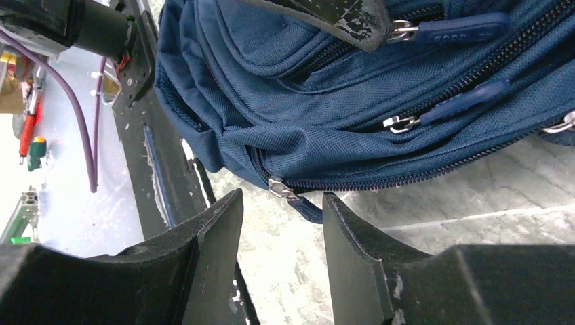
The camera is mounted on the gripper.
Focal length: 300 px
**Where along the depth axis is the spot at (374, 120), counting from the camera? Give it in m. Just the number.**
0.123

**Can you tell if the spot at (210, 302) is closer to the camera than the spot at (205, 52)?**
yes

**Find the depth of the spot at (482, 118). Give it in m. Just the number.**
0.104

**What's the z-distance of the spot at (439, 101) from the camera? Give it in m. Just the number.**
0.112

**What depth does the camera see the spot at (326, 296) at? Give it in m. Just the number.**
0.194

